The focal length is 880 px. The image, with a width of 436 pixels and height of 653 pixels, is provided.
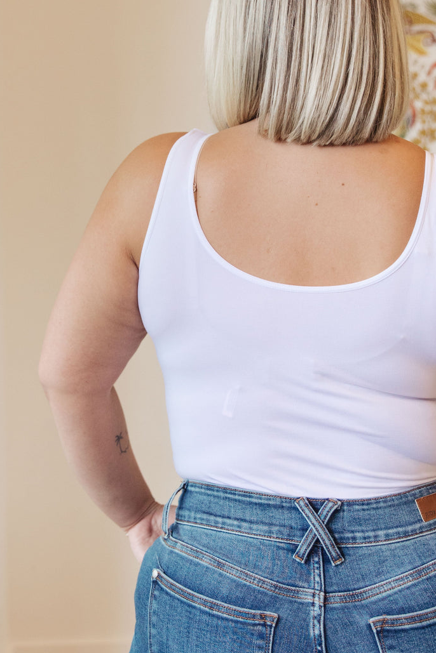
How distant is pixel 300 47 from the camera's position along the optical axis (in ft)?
2.59

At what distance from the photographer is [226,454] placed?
0.82 meters

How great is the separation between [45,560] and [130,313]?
159 cm

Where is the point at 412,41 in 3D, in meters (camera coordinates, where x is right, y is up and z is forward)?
(0.50, 0.74, 2.29)

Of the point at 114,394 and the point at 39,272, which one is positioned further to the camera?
the point at 39,272

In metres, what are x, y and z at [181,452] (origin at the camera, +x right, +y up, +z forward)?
(-0.04, -0.12, 0.87)

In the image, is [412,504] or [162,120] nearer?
[412,504]

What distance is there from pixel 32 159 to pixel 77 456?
1327 millimetres

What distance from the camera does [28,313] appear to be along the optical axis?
222 cm

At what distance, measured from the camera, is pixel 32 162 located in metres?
2.19

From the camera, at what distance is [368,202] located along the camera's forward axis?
2.51ft

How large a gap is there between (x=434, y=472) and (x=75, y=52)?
1663 mm

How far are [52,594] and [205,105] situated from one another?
1.33 m

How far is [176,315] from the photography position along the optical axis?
80cm

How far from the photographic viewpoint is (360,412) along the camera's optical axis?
0.79 m

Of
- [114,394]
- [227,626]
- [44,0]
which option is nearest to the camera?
[227,626]

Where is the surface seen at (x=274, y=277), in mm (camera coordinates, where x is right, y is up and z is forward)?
(49, 43, 764)

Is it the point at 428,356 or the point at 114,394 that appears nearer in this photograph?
the point at 428,356

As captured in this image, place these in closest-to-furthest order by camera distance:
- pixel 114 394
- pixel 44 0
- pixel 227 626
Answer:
pixel 227 626 → pixel 114 394 → pixel 44 0

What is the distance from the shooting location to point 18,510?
2280 mm

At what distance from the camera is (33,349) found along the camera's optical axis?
223 centimetres

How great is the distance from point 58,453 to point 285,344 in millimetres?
1601

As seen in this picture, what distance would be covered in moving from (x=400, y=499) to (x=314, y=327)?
0.60 ft
